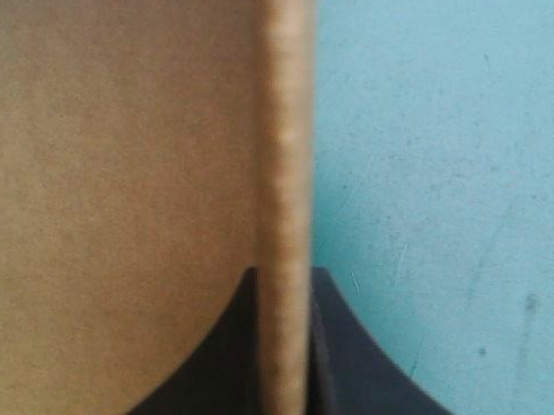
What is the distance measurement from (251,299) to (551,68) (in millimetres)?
299

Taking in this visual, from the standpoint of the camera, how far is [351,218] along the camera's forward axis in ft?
1.093

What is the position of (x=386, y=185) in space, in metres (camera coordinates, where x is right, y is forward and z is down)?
(0.066, 0.333, -0.013)

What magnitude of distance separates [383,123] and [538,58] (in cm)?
10.1

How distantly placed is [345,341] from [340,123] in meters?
0.264

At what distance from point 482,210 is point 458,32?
112 mm

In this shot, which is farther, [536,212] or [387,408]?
[536,212]

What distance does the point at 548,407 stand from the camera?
0.302 metres

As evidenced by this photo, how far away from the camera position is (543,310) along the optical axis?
0.310 meters

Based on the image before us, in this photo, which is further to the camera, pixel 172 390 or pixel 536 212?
pixel 536 212

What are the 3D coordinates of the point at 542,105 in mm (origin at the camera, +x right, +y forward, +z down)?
(157, 327, -60)

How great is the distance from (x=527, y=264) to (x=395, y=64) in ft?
0.460

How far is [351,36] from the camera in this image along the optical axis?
0.350 metres

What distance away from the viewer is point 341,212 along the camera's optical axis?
0.335 m

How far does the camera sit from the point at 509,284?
0.315 m

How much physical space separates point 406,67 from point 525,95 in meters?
0.071

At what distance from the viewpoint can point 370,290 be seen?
1.068ft

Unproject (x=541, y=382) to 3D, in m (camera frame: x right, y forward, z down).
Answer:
(0.139, 0.305, 0.092)

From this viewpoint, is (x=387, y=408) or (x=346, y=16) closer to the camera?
(x=387, y=408)

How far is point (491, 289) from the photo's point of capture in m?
0.316

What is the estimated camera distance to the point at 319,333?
9.3 cm
